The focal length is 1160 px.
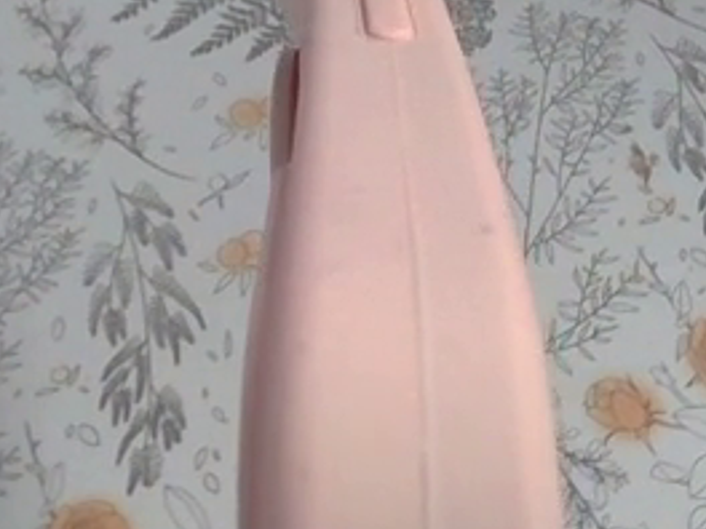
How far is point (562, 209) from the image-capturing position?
1.283 feet

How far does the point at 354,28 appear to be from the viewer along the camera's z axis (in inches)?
3.48

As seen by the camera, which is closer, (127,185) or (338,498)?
(338,498)

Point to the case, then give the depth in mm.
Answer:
(394, 375), 65 mm

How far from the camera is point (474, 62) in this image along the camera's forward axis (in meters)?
0.423

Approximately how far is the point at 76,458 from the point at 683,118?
0.766 ft

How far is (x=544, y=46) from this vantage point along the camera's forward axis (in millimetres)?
425

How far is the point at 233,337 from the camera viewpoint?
0.378 m

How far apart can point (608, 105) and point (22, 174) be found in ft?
0.690

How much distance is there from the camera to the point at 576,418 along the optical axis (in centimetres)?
35.6

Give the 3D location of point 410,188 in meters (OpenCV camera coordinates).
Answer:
(0.004, -0.005, 0.074)

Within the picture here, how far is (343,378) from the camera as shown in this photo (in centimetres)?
6.5

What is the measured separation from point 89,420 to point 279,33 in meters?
0.162

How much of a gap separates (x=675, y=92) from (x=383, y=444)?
373mm

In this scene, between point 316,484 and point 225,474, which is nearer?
point 316,484

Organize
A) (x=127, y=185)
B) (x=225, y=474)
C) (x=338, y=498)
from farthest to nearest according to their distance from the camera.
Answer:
(x=127, y=185), (x=225, y=474), (x=338, y=498)

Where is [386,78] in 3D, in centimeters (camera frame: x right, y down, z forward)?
(0.2, -1.3, 8.3)

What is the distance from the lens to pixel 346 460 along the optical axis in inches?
2.50
